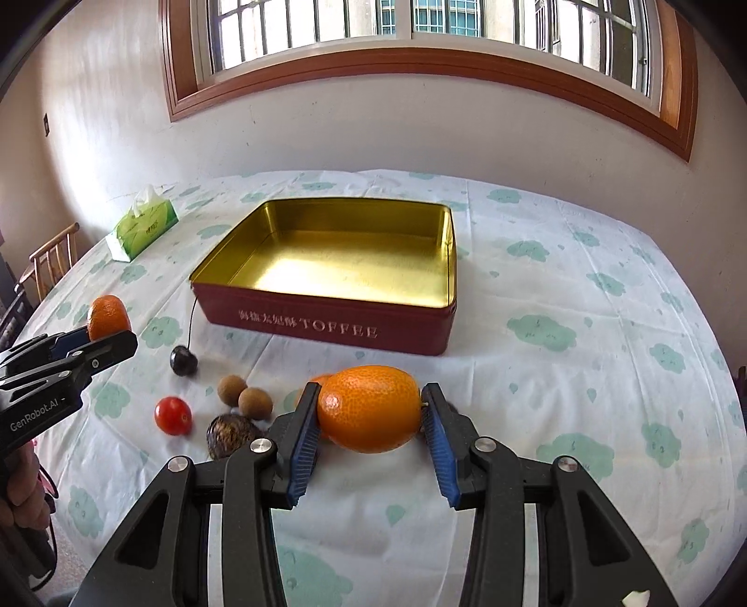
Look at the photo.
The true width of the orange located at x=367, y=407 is 3.7 centimetres.
